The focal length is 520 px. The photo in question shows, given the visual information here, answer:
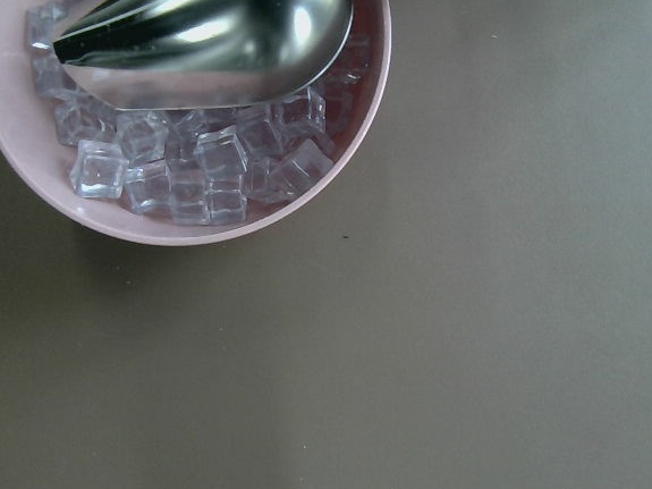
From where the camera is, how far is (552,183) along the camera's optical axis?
1.111ft

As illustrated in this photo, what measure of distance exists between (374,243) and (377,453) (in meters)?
0.131

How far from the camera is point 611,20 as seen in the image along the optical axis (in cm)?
34.7

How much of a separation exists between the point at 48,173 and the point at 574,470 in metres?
0.347

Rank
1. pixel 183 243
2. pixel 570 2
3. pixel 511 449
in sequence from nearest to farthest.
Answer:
pixel 183 243
pixel 511 449
pixel 570 2

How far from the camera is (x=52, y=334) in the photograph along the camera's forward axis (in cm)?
33.7

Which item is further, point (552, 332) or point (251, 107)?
point (552, 332)

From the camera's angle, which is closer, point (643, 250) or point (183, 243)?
point (183, 243)

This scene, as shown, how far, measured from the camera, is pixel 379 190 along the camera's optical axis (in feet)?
1.118

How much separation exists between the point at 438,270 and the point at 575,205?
9.8 centimetres

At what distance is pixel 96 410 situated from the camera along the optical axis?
1.089 feet

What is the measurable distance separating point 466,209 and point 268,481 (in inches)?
8.38

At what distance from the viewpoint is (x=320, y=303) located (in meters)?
0.335

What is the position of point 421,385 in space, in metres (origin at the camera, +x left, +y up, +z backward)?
(-0.060, -0.089, -0.330)

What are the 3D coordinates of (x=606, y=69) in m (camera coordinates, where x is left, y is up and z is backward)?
(-0.185, 0.115, -0.345)

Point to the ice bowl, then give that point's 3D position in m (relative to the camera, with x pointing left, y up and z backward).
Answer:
(180,219), at (0.080, 0.014, -0.290)

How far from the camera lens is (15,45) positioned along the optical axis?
0.898ft

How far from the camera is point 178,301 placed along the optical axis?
337 mm
